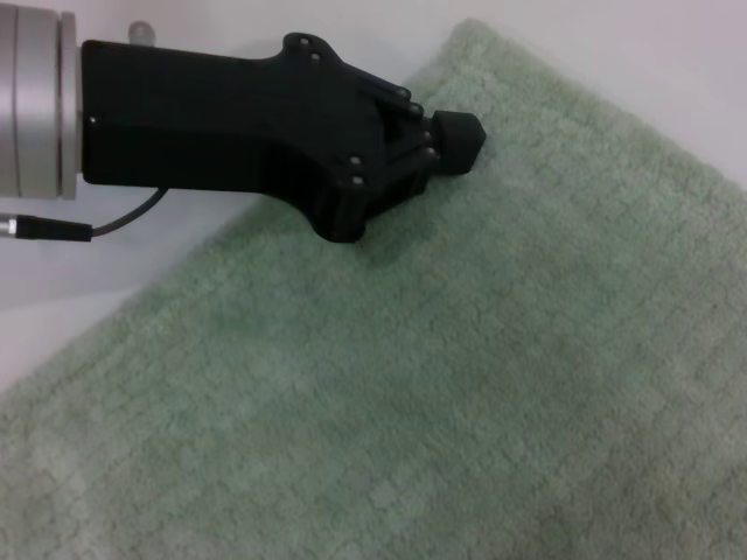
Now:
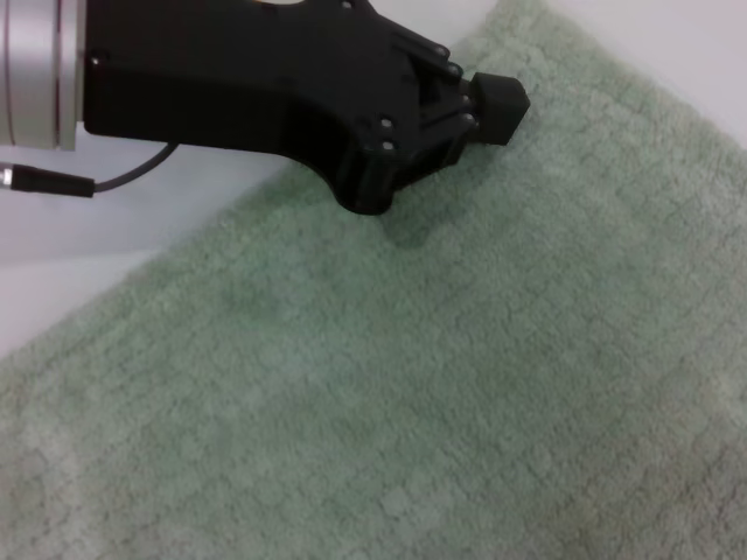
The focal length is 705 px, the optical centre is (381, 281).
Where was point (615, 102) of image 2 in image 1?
[564, 116]
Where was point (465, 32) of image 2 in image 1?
[424, 61]
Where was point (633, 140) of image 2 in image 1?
[582, 150]
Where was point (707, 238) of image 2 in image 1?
[655, 234]
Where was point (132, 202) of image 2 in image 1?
[124, 236]
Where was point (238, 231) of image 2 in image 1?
[224, 256]
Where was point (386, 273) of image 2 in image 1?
[363, 285]
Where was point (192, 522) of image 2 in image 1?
[193, 526]
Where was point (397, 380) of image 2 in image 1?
[378, 383]
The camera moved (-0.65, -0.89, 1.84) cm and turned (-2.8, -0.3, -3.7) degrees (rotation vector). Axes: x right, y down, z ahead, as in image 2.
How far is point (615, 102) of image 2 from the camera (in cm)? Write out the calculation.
Match in image 1: (564, 116)
Lens distortion: small
Corrected for the turn = (564, 116) rotated by (2.8, 0.3, 3.7) degrees = (582, 91)
Parallax in x = 582 - 615 = -33 px
Pixels from centre = 582 - 381 = 201 px
Depth = (focal length · move right - pixels from centre · move ahead) / parallax = (705 · (-0.65) - 201 · 1.84) / (-33) = (-458.25 - 369.84) / (-33) = -828.09 / (-33) = 25.1 cm
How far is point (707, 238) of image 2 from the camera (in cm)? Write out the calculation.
Match in image 1: (655, 234)
Lens distortion: small
Corrected for the turn = (655, 234) rotated by (2.8, 0.3, 3.7) degrees = (664, 217)
Parallax in x = 664 - 707 = -43 px
Pixels from centre = 664 - 381 = 283 px
Depth = (focal length · move right - pixels from centre · move ahead) / parallax = (705 · (-0.65) - 283 · 1.84) / (-43) = (-458.25 - 520.72) / (-43) = -978.97 / (-43) = 22.8 cm
